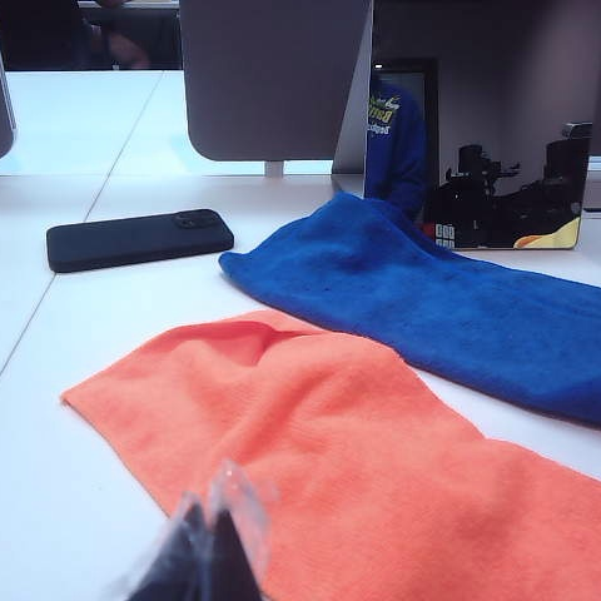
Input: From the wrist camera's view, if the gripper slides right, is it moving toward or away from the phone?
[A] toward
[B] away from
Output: B
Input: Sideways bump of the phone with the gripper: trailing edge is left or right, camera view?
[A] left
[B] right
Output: B
